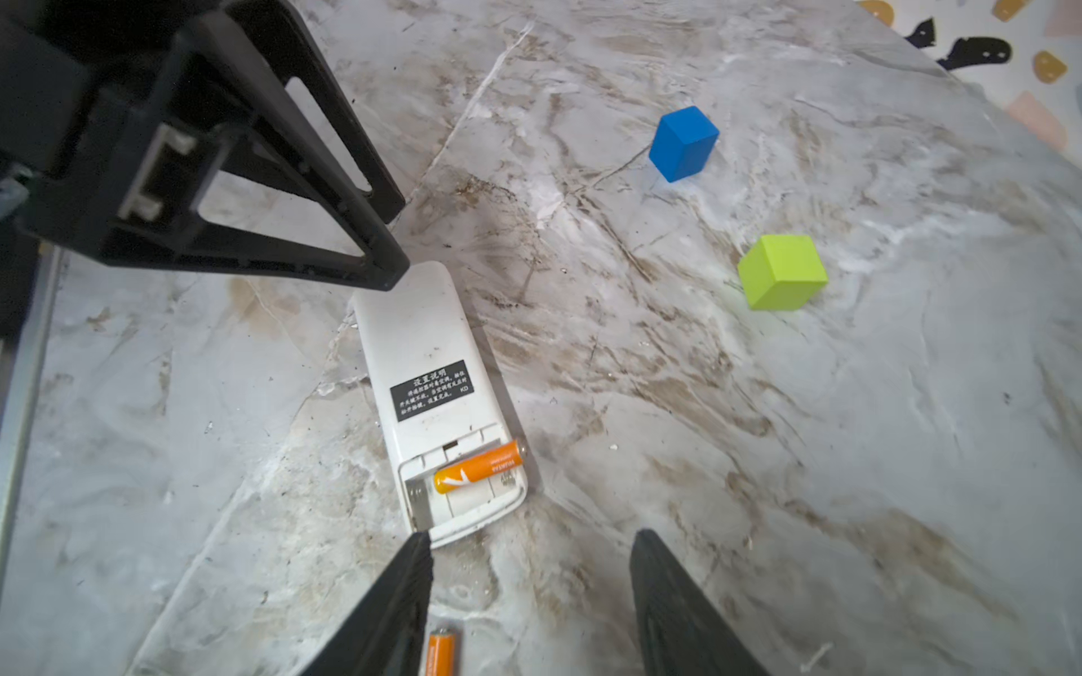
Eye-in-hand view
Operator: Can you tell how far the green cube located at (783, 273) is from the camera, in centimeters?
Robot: 20.6 cm
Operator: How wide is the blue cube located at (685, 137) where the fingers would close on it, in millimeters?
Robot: 39 mm
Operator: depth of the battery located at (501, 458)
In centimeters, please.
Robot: 16.5 cm
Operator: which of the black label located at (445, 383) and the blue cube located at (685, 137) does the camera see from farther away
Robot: the blue cube
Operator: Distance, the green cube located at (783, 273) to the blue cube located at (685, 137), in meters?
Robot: 0.107 m
